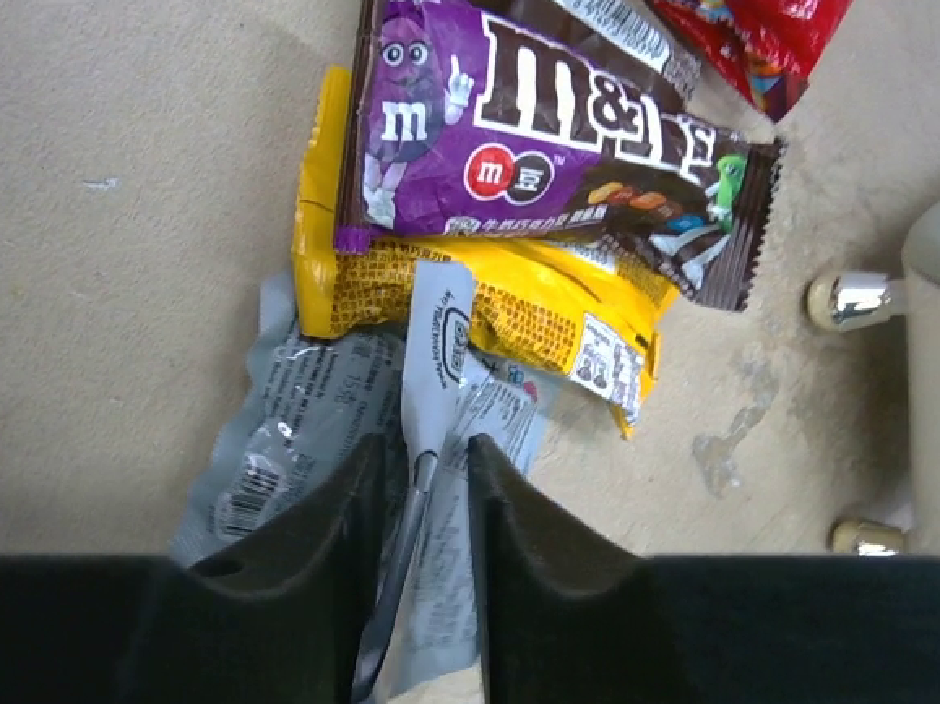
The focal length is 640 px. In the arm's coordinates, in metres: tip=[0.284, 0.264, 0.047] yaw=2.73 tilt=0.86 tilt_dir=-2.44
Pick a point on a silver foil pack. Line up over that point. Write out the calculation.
Silver foil pack: pixel (299, 429)
Spot straight below the gripper: (426, 447)
Gap right in the image ≈ -0.025 m
Gap up in the image ≈ 0.003 m
Image right, in the arm's axes = (cos(yaw), sin(yaw)) = (cos(2.73), sin(2.73)) = (-0.916, 0.400)
Image up, in the arm's axes = (-sin(yaw), cos(yaw)) = (-0.400, -0.916)
Move = gap right · image right + gap up · image up = -0.025 · (-0.916, 0.400) + 0.003 · (-0.400, -0.916) = (0.022, -0.013) m
Target = tip + move = (0.284, 0.264) + (0.022, -0.013) = (0.306, 0.251) m
Length of the move = √(0.022² + (-0.013)²) = 0.026 m
Lined up to begin with (within 0.02 m)? 0.026 ≥ 0.02, so no
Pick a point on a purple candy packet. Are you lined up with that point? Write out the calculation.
Purple candy packet: pixel (551, 120)
Spot straight below the gripper: (426, 447)
Gap right in the image ≈ 0.019 m
Gap up in the image ≈ 0.071 m
Image right, in the arm's axes = (cos(yaw), sin(yaw)) = (cos(2.73), sin(2.73)) = (-0.916, 0.400)
Image up, in the arm's axes = (-sin(yaw), cos(yaw)) = (-0.400, -0.916)
Move = gap right · image right + gap up · image up = 0.019 · (-0.916, 0.400) + 0.071 · (-0.400, -0.916) = (-0.046, -0.057) m
Target = tip + move = (0.284, 0.264) + (-0.046, -0.057) = (0.238, 0.207) m
Length of the move = √((-0.046)² + (-0.057)²) = 0.073 m
Lined up (within 0.02 m)? 0.073 ≥ 0.02, so no
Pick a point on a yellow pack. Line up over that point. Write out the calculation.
Yellow pack: pixel (502, 299)
Spot straight below the gripper: (426, 447)
Gap right in the image ≈ 0.022 m
Gap up in the image ≈ 0.034 m
Image right, in the arm's axes = (cos(yaw), sin(yaw)) = (cos(2.73), sin(2.73)) = (-0.916, 0.400)
Image up, in the arm's axes = (-sin(yaw), cos(yaw)) = (-0.400, -0.916)
Move = gap right · image right + gap up · image up = 0.022 · (-0.916, 0.400) + 0.034 · (-0.400, -0.916) = (-0.034, -0.022) m
Target = tip + move = (0.284, 0.264) + (-0.034, -0.022) = (0.250, 0.242) m
Length of the move = √((-0.034)² + (-0.022)²) = 0.040 m
Lined up to begin with (within 0.02 m)? 0.040 ≥ 0.02, so no
